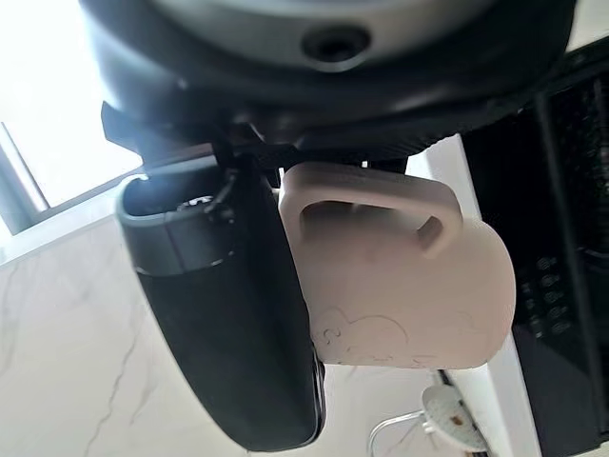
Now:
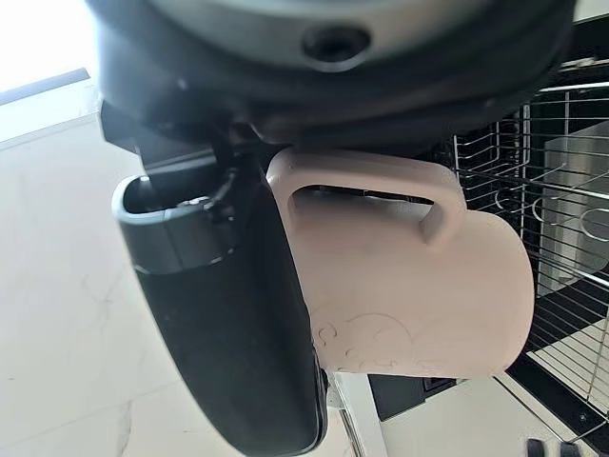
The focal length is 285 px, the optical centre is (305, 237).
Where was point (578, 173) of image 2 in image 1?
out of view
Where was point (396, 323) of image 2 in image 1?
moved
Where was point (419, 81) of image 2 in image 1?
on the gripper
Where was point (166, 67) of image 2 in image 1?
on the gripper
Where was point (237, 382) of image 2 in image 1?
on the gripper
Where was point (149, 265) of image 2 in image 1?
on the gripper
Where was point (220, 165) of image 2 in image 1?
on the gripper
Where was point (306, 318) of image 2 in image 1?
on the gripper
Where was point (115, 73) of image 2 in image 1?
on the gripper
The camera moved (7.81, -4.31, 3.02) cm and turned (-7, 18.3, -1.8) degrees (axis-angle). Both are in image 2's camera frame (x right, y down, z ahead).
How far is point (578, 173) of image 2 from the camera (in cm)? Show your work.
In image 1: out of view, so can't triangulate
Estimated depth ≈ 43.9 cm
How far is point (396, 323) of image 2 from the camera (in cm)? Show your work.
In image 1: it moved, so can't triangulate
Estimated depth ≈ 10.6 cm
